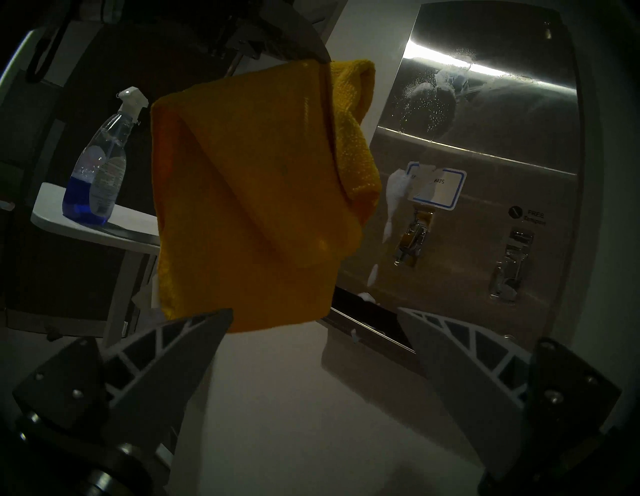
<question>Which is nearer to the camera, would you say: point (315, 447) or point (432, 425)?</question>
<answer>point (432, 425)</answer>
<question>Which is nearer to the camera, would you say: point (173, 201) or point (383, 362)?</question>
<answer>point (173, 201)</answer>
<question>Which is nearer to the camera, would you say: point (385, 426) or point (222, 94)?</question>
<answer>point (222, 94)</answer>
